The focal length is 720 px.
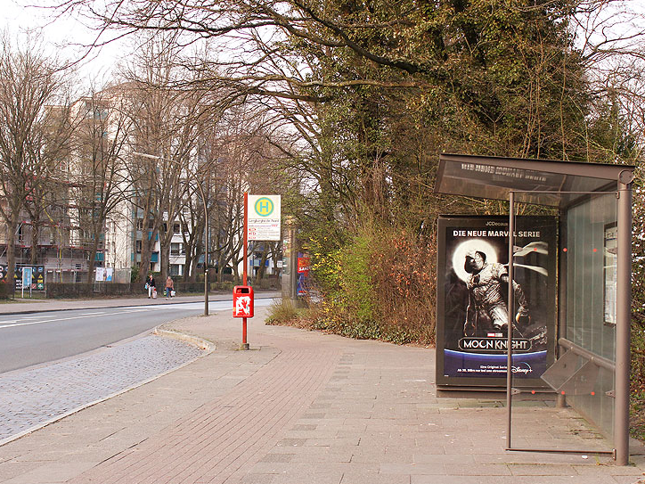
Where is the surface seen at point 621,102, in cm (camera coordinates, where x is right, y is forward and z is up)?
(514, 1240, 241)

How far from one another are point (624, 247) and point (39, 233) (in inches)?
2142

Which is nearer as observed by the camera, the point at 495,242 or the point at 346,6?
the point at 495,242

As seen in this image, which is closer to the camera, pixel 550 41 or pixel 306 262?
pixel 550 41

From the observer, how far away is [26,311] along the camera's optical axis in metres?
33.8

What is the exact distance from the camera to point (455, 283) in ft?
28.2

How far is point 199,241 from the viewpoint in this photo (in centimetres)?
7063

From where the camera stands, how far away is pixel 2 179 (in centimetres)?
4363

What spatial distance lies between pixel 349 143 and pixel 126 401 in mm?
12403

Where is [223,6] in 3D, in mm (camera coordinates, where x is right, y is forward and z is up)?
(-1807, 13099, 4279)

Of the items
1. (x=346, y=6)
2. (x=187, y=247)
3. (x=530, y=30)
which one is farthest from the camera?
(x=187, y=247)

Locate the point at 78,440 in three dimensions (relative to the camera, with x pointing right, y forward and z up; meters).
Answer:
(-2.42, 7.18, -1.97)

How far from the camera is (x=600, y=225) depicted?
21.5ft

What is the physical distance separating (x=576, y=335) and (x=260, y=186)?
18.9m

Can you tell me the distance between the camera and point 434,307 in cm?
1580

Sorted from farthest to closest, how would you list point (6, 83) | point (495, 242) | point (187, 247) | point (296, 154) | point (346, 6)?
point (187, 247) → point (6, 83) → point (296, 154) → point (346, 6) → point (495, 242)

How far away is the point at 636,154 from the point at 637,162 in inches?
13.4

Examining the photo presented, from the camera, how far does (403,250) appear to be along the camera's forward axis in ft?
54.4

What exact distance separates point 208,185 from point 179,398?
35.3 metres

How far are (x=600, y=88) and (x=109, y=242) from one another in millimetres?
70014

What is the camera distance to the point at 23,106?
42.9m

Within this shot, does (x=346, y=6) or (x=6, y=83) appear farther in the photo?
(x=6, y=83)

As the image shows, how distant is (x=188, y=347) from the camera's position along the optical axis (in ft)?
58.9
